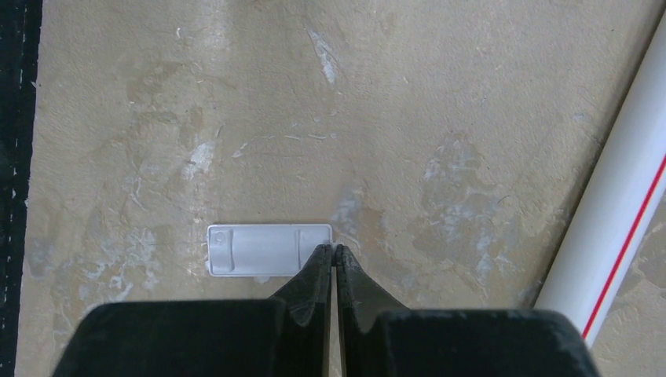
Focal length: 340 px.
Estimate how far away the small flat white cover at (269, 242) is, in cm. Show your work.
Physical size ≈ 2.5 cm
Edge pixels: (269, 224), (269, 276)
Apparent size = 276 − 224 = 52 px
Distance from the camera = focal length × physical size / apparent size = 340 × 2.5 / 52 = 16.3 cm
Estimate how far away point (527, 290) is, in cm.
16.4
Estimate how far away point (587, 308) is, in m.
0.139
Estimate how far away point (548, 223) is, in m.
0.160
